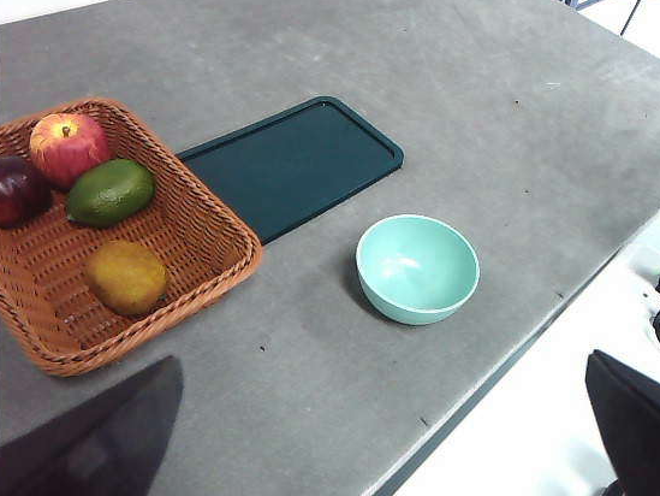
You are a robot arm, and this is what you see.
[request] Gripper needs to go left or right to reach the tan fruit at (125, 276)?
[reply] Left.
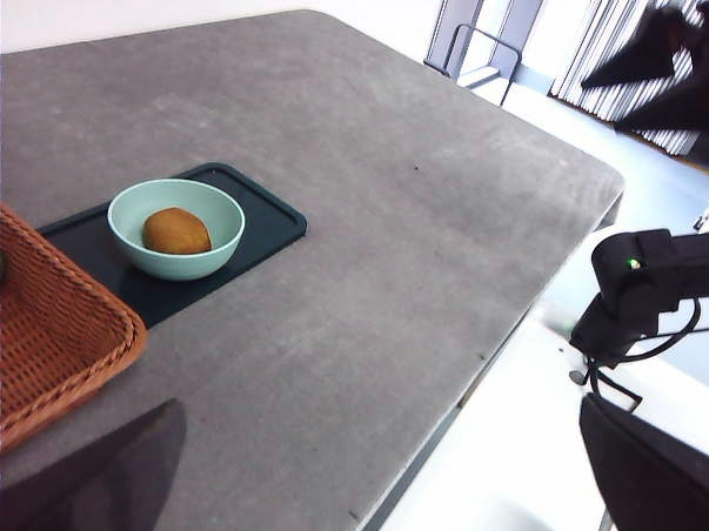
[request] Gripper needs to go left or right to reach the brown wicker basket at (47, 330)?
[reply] Left.
